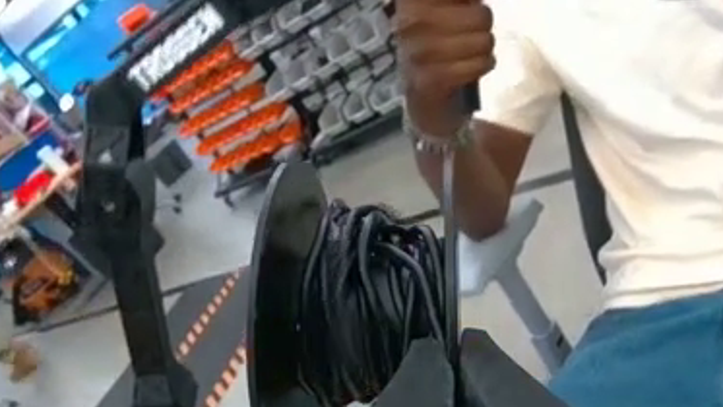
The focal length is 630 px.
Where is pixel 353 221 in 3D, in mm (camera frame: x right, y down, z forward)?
(-1, 3, 110)

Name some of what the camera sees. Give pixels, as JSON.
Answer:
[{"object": "single strand", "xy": [446, 268]}, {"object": "black cable spool", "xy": [345, 316]}]

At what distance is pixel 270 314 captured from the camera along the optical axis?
10.3cm

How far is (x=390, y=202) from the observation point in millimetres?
2895

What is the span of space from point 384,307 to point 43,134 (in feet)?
18.19

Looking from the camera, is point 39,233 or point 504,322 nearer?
point 504,322

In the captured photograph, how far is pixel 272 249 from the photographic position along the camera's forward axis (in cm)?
10.4

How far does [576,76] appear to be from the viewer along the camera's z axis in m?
0.69

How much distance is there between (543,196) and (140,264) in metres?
1.81

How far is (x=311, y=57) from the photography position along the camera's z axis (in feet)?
11.71

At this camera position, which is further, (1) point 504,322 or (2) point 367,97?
(2) point 367,97

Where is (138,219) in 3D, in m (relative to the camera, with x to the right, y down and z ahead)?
(-0.222, 0.017, 0.641)

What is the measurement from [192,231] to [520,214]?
389.0 centimetres

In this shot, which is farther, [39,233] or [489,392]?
[39,233]

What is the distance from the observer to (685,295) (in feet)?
2.16

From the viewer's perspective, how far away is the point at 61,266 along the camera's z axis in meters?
4.78

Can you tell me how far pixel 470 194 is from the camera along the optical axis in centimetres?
76.5

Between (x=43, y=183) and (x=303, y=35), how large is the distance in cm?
247.9
